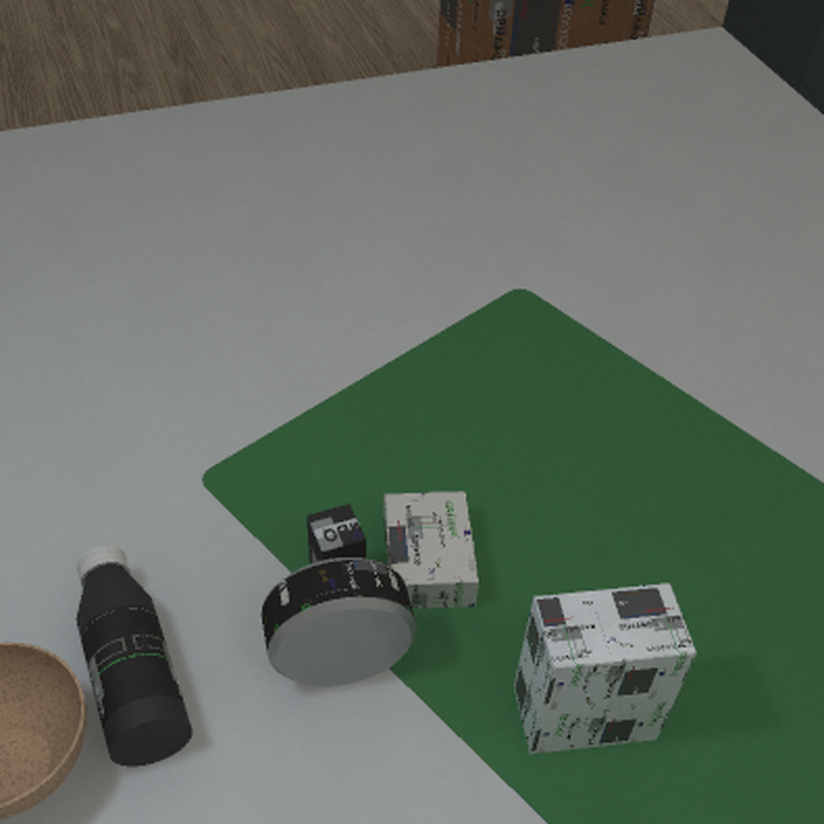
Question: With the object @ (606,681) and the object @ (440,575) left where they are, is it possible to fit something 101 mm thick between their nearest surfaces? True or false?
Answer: False

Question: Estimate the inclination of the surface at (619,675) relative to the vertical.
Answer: 0°

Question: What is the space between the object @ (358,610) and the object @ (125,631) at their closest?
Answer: 52 mm

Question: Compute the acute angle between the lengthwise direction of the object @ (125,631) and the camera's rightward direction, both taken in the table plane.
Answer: 67°

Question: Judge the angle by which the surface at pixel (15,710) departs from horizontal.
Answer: 45°

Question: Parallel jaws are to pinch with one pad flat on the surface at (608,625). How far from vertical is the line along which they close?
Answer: 0°

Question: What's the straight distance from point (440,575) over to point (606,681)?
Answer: 137 mm

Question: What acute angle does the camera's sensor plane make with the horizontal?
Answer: 45°

